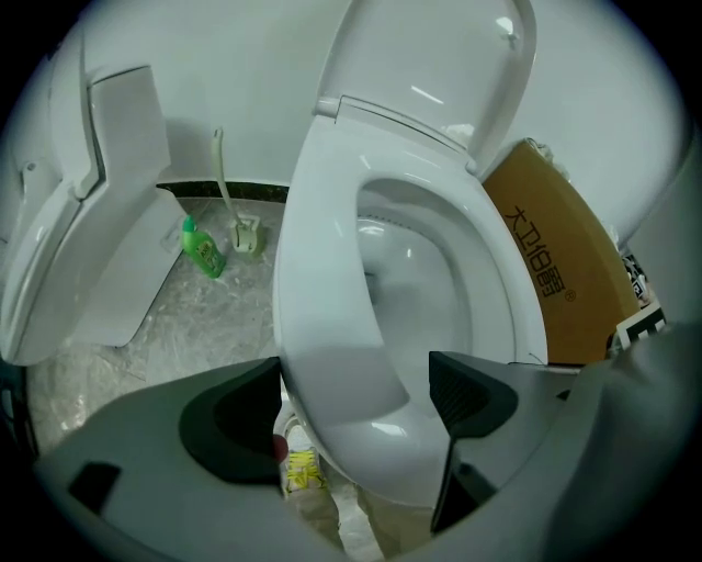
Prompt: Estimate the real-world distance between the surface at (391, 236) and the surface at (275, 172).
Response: 20.8 in

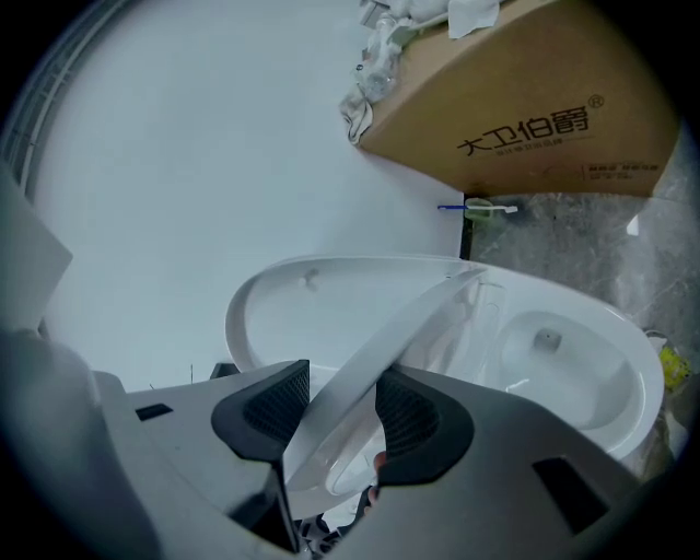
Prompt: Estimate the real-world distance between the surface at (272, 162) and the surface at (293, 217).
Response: 6.7 in

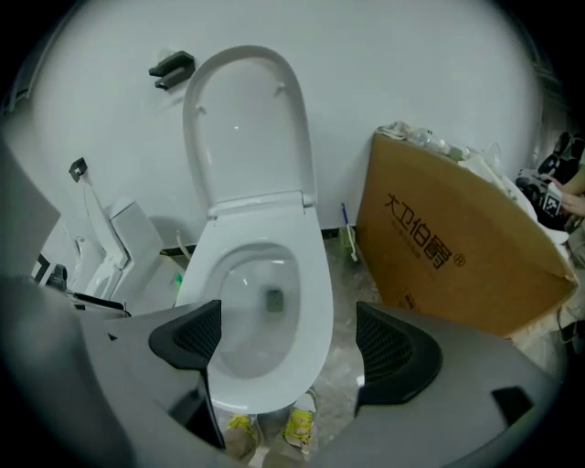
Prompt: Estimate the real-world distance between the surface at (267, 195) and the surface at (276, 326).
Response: 17.3 in

